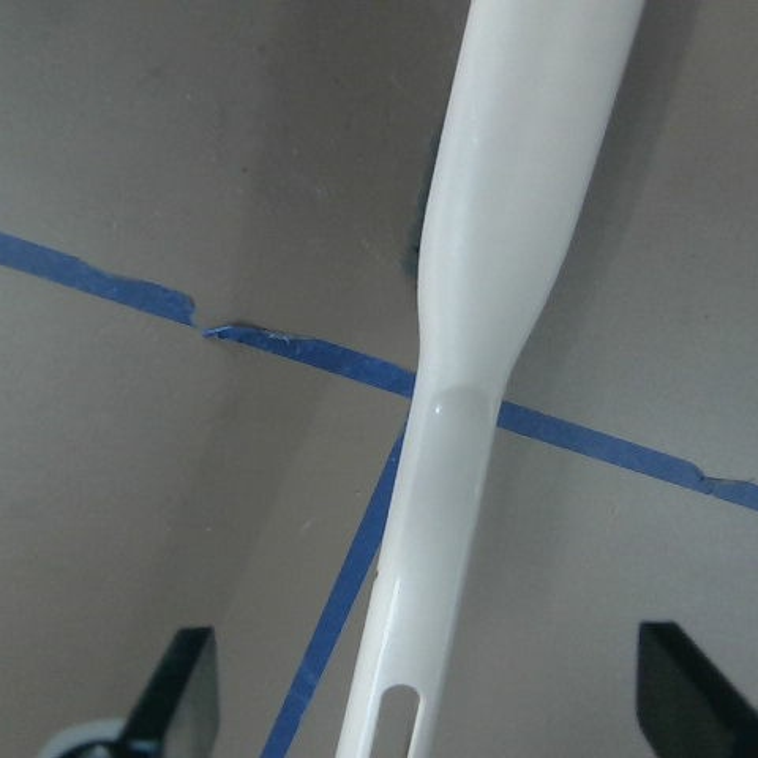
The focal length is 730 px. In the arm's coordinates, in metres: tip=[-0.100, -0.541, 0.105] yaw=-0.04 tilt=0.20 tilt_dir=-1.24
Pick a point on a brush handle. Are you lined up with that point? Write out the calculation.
Brush handle: pixel (540, 63)
Going straight down, the gripper lands at: (409, 577)
Error right in the picture ≈ 0.034 m
Error up in the picture ≈ 0.122 m
Picture right, in the arm's axes = (cos(yaw), sin(yaw)) = (cos(-0.04), sin(-0.04)) = (0.999, -0.040)
Picture up, in the arm's axes = (-sin(yaw), cos(yaw)) = (0.040, 0.999)
Move = error right × picture right + error up × picture up = 0.034 × (0.999, -0.040) + 0.122 × (0.040, 0.999) = (0.039, 0.121) m
Goal = tip + move = (-0.100, -0.541) + (0.039, 0.121) = (-0.061, -0.420) m
Distance to move = √(0.039² + 0.121²) = 0.127 m
Lined up (within 0.02 m)? 0.127 ≥ 0.02, so no
